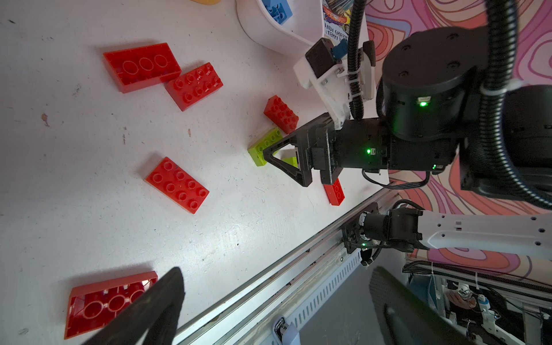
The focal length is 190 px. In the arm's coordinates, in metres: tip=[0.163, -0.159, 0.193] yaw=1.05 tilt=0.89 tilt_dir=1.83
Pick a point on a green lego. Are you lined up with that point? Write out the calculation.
Green lego: at (273, 134)
Where the gripper would land if lowered vertically: (173, 229)
Error right in the image ≈ 0.139 m
Error up in the image ≈ 0.131 m
Image right, in the arm's axes = (cos(yaw), sin(yaw)) = (cos(1.05), sin(1.05)) = (0.498, 0.867)
Image up, in the arm's axes = (-sin(yaw), cos(yaw)) = (-0.867, 0.498)
Move = error right × image right + error up × image up = 0.139 × (0.498, 0.867) + 0.131 × (-0.867, 0.498) = (-0.044, 0.186) m
Target = tip + move = (0.163, -0.159) + (-0.044, 0.186) = (0.119, 0.027) m
Length of the move = √((-0.044)² + 0.186²) = 0.191 m
Lined up (within 0.02 m)? 0.191 ≥ 0.02, so no
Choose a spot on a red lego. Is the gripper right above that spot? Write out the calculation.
Red lego: at (140, 67)
Where the gripper would land if lowered vertically: (173, 229)
Error right in the image ≈ -0.046 m
Error up in the image ≈ 0.165 m
Image right, in the arm's axes = (cos(yaw), sin(yaw)) = (cos(1.05), sin(1.05)) = (0.498, 0.867)
Image up, in the arm's axes = (-sin(yaw), cos(yaw)) = (-0.867, 0.498)
Move = error right × image right + error up × image up = -0.046 × (0.498, 0.867) + 0.165 × (-0.867, 0.498) = (-0.166, 0.042) m
Target = tip + move = (0.163, -0.159) + (-0.166, 0.042) = (-0.003, -0.117) m
Length of the move = √((-0.166)² + 0.042²) = 0.171 m
Lined up (within 0.02 m)? 0.171 ≥ 0.02, so no
